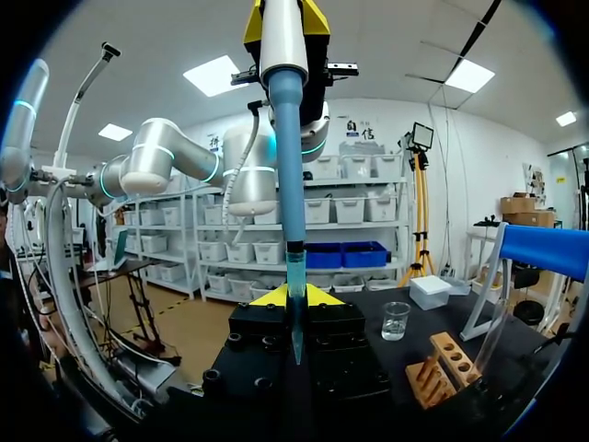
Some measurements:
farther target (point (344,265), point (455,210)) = Point (455,210).
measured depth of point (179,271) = 8.0 ft.
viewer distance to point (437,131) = 6.7 ft.
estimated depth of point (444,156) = 6.7 ft.
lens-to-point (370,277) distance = 7.0 ft.
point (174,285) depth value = 7.2 ft.
